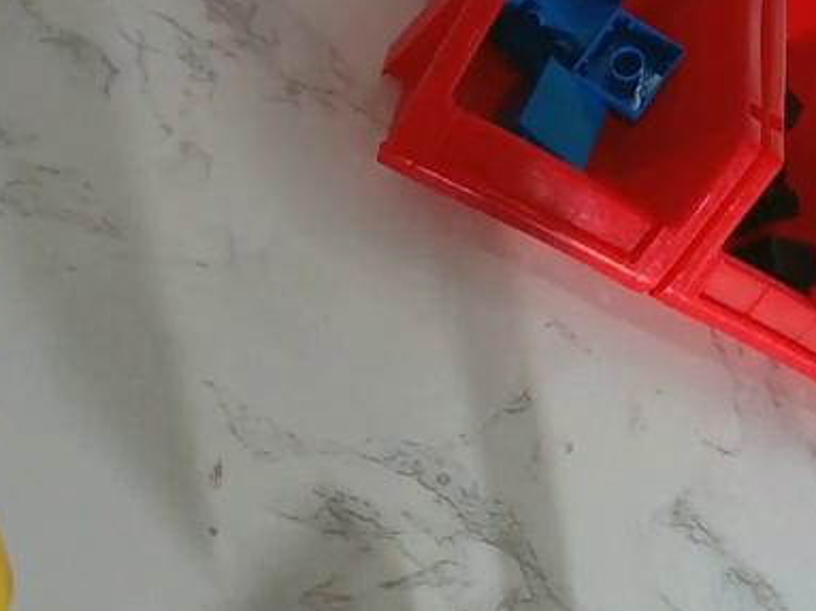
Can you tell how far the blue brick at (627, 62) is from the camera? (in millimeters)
approx. 329mm

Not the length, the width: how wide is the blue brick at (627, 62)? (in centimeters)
approx. 3.1cm

